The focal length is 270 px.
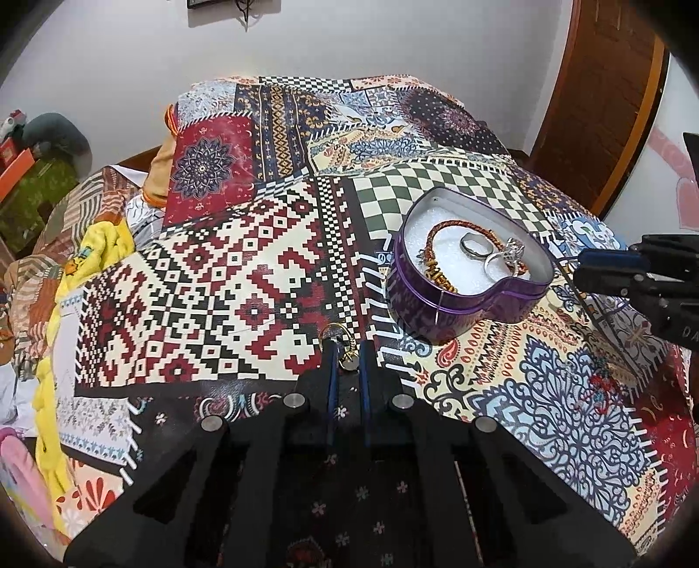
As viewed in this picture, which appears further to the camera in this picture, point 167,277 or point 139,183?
point 139,183

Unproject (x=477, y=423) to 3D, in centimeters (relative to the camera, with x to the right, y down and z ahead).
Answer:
(3.8, 4.3, 6.7)

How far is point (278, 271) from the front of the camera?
0.524 feet

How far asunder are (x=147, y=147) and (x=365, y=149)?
4.348 ft

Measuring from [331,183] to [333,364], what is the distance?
0.157 metres

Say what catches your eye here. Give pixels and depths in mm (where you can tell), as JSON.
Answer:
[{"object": "wooden door", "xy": [612, 101]}, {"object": "patchwork bedspread", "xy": [219, 284], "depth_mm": 146}, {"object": "purple heart-shaped tin", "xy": [441, 313], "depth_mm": 117}, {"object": "gold ring", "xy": [343, 350]}, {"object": "orange braided bracelet", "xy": [437, 227]}]

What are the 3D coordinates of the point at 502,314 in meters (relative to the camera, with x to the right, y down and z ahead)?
(0.088, 0.019, 0.137)

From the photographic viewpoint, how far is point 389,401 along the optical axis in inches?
3.12

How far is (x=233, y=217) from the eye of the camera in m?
0.175

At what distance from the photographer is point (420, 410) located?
7.5cm

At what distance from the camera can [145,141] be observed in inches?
36.53

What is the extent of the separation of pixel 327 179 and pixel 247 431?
19.7 centimetres

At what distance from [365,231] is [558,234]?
0.207 m

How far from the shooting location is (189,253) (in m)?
0.154

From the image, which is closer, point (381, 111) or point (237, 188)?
point (237, 188)

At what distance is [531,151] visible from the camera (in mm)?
1617

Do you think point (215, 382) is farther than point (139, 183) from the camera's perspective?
No

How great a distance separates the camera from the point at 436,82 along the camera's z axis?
116.9 centimetres
